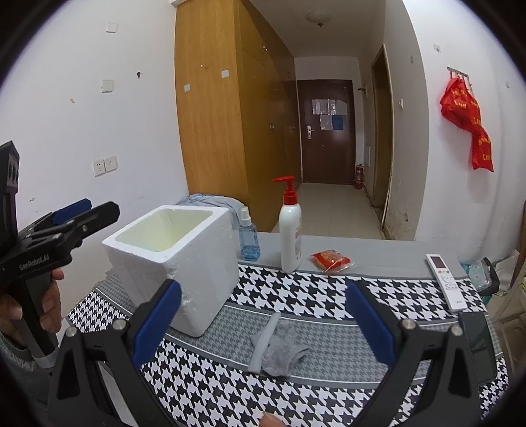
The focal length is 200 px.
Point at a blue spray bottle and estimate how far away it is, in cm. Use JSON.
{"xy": [250, 236], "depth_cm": 45.9}
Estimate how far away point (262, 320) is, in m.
0.314
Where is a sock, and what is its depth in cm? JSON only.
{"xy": [279, 345], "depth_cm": 24.0}
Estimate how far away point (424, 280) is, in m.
0.325
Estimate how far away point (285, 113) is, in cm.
243.9
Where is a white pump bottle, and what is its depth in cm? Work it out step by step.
Pixel: (291, 230)
Edges: (278, 225), (301, 223)
Apparent span = √((301 − 278)² + (225 − 223)²) = 23 px
Real span ≈ 4.6 cm
Distance = focal length × real span / apparent span = 200 × 4.6 / 23 = 40.0 cm
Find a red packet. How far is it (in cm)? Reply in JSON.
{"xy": [330, 259], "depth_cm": 41.2}
